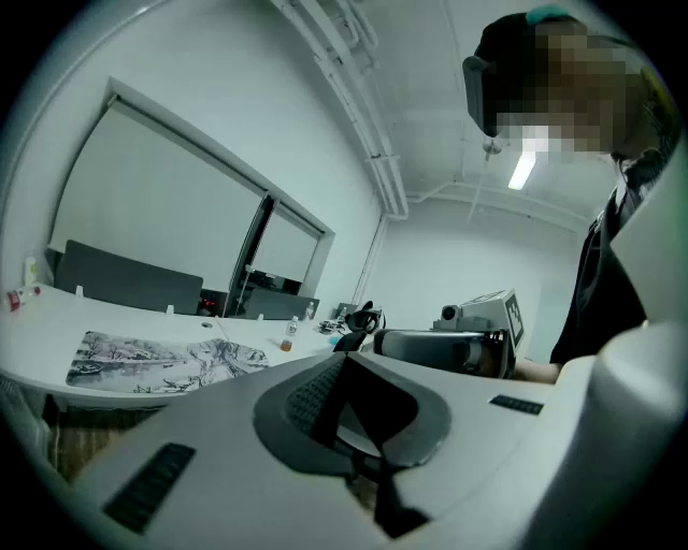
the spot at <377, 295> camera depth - 109 in.
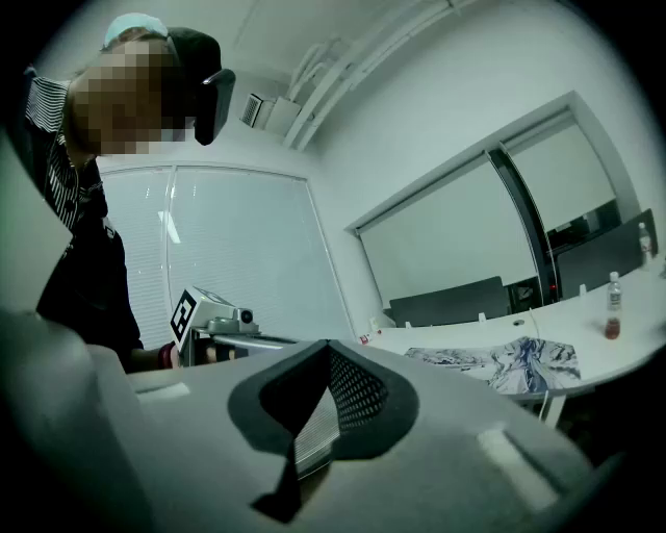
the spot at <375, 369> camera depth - 3 in.
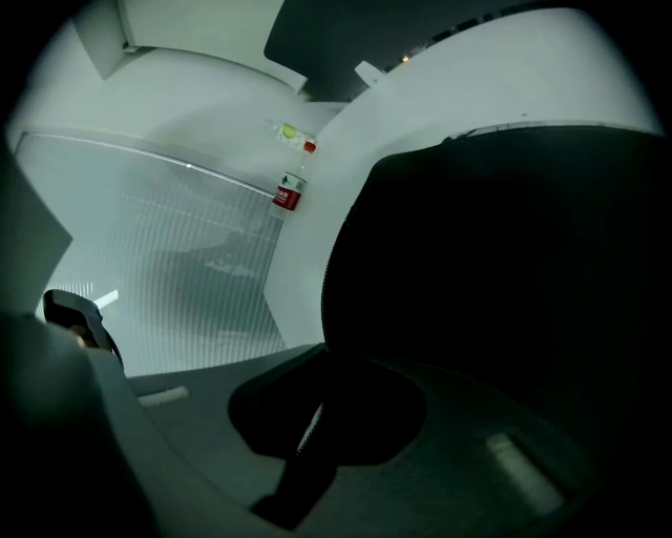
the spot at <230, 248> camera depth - 19 in.
